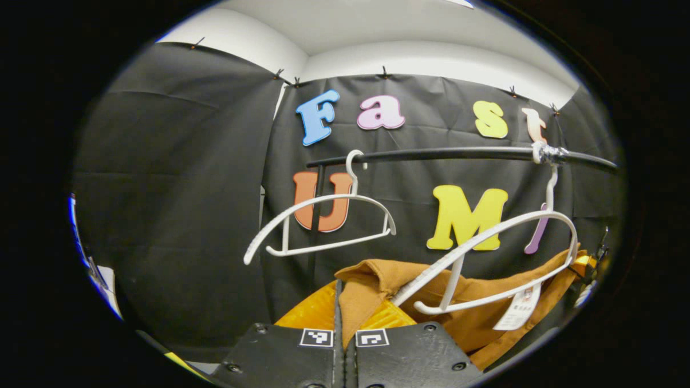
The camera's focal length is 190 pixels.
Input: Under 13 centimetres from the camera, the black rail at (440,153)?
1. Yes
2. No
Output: 2.
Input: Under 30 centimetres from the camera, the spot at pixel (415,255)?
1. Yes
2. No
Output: 2.
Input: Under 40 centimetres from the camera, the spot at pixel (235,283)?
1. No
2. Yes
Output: 1.
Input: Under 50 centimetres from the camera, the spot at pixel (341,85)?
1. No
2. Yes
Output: 1.
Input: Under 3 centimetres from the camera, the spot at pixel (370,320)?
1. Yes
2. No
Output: 2.
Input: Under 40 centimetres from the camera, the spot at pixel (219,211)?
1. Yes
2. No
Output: 2.
